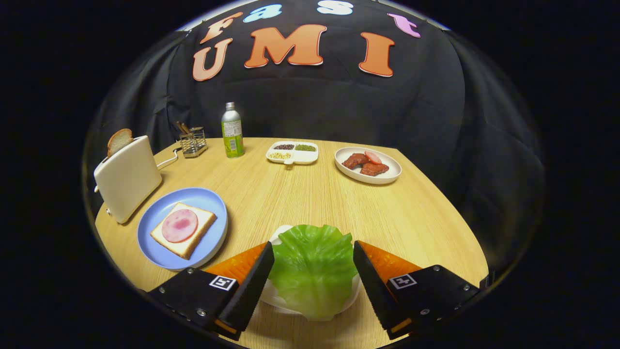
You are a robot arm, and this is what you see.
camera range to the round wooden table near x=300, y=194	34 centimetres
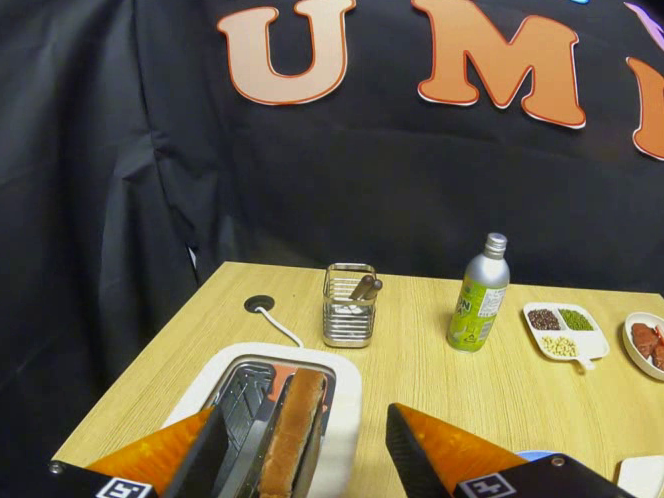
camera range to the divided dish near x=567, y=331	45 centimetres
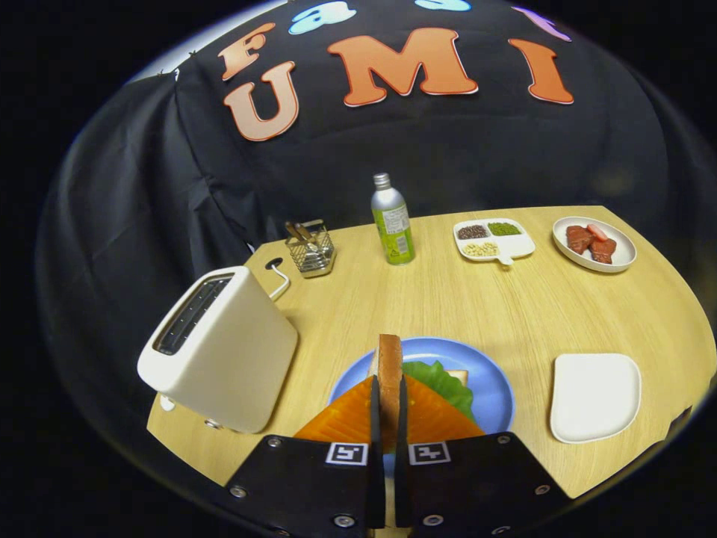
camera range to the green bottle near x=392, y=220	44 centimetres
